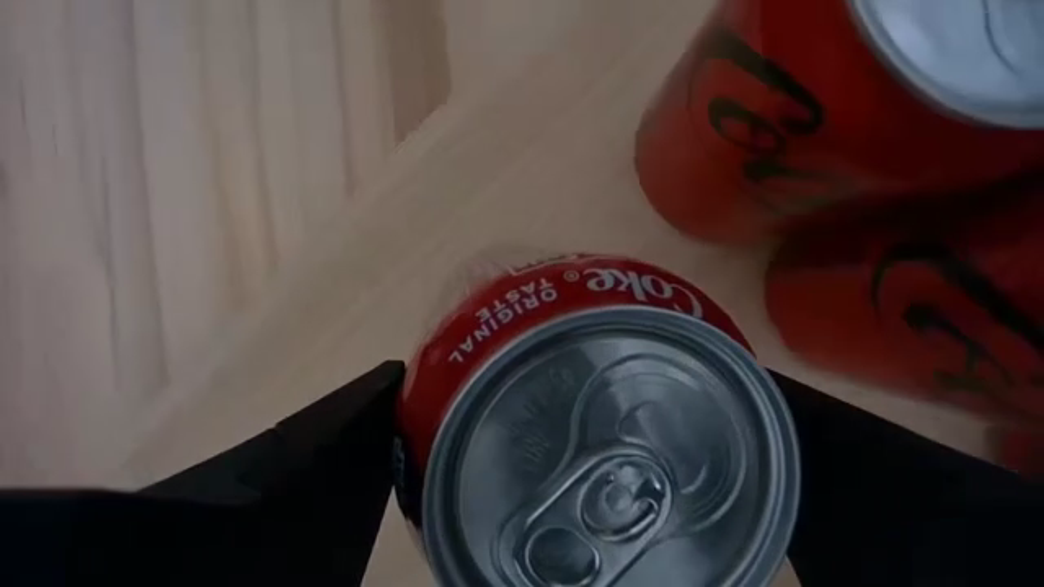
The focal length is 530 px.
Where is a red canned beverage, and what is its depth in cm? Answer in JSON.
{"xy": [596, 447], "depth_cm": 7.3}
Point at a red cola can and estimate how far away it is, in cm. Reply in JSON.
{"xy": [842, 106], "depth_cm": 8.7}
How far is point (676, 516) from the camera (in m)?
0.075
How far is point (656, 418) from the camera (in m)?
0.074
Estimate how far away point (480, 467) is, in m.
0.073
